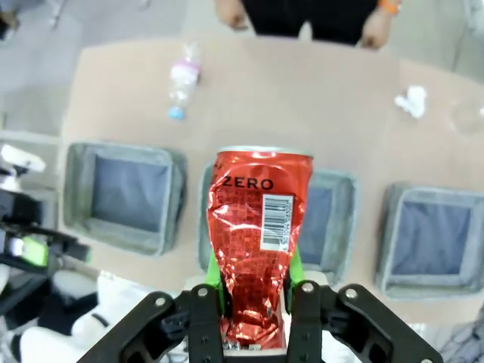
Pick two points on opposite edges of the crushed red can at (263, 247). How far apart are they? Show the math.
Physical size ≈ 3.7 cm
Edges: (210, 239), (294, 252)
Apparent size = √((294 - 210)² + (252 - 239)²) = 85 px
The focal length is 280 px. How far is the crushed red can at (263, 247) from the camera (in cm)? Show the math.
Depth = focal length · physical size / apparent size = 280 · 3.7 / 85 = 12.2 cm
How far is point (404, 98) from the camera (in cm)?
50.2
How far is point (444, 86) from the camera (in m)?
0.478
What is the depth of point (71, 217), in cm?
60.1
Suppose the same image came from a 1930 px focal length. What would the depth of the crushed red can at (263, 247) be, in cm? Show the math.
Depth = focal length · physical size / apparent size = 1930 · 3.7 / 85 = 84.0 cm
